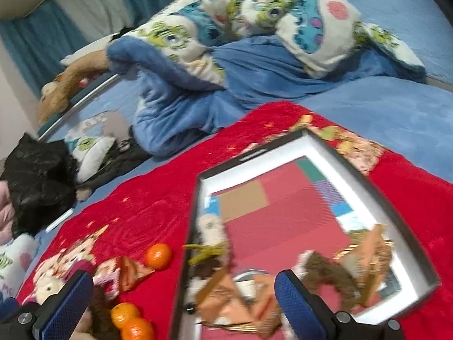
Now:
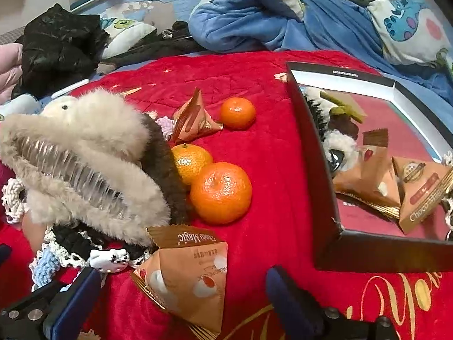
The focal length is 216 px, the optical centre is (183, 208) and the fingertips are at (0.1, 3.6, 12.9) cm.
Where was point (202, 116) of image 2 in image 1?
[133, 271]
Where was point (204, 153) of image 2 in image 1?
[129, 309]
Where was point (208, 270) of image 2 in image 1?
out of view
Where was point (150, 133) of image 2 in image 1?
[91, 313]
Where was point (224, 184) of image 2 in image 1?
[133, 334]
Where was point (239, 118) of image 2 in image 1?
[159, 262]
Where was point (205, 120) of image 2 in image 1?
[137, 272]
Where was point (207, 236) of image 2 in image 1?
out of view
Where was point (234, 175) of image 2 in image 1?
[138, 327]
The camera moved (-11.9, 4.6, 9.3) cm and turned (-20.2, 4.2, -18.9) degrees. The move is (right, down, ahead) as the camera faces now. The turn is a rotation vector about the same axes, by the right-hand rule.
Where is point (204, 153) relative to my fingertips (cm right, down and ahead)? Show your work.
Match in image 1: (129, 309)
Lens distortion: too large to triangulate
Depth ~ 15.5 cm
Right of the camera ~ 1.5 cm
Down from the camera ~ -4.1 cm
From the fingertips = (right, down, depth) - fingertips = (1.5, -4.1, 15.5) - (0.1, 3.6, 12.9) = (1.4, -7.7, 2.6) cm
Is that point where the fingertips would close? no
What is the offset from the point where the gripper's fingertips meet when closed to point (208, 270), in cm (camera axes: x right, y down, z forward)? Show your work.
Match in image 1: out of view, so can't triangulate
Depth ~ 9.6 cm
Right of the camera ~ 1.2 cm
Down from the camera ~ 2.9 cm
From the fingertips = (right, down, depth) - fingertips = (1.2, 2.9, 9.6) - (0.1, 3.6, 12.9) = (1.1, -0.7, -3.3) cm
Is that point where the fingertips would close? maybe
